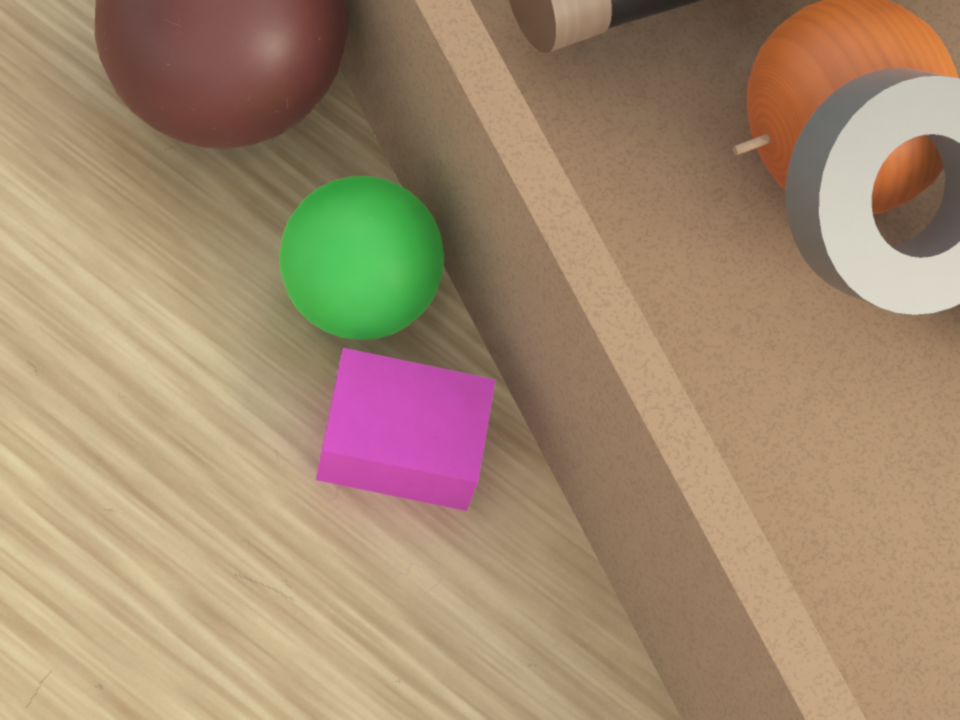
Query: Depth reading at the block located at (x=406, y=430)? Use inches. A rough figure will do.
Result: 27
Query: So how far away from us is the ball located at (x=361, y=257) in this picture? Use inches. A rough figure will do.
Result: 27
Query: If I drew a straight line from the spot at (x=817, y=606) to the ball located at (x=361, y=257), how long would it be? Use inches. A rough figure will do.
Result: 6
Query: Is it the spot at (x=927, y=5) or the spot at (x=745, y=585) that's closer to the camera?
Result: spot at (x=745, y=585)
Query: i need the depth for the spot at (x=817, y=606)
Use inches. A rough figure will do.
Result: 27
